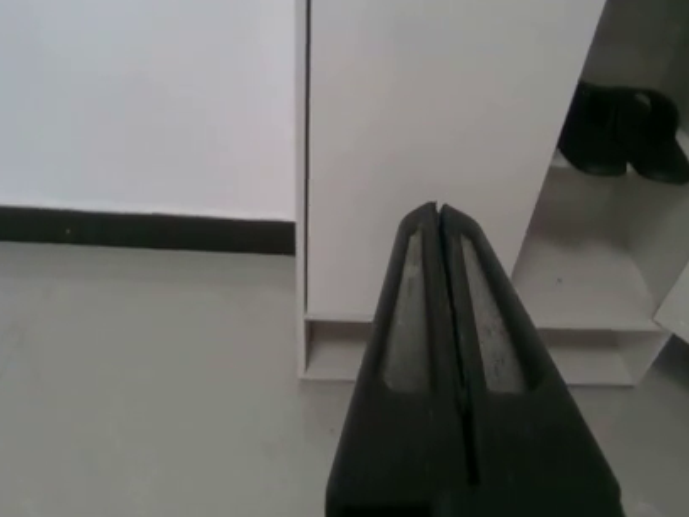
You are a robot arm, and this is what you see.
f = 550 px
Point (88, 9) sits fifty-eight centimetres from the camera.
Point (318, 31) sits thirty-six centimetres from the camera.
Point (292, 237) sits seventy-six centimetres from the camera.
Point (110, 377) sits sixty-five centimetres from the camera.
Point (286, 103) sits sixty-four centimetres from the camera.
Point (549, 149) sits forty-three centimetres from the camera.
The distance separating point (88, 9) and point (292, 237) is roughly thirty-five centimetres.
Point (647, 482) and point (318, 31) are fifty-seven centimetres apart.
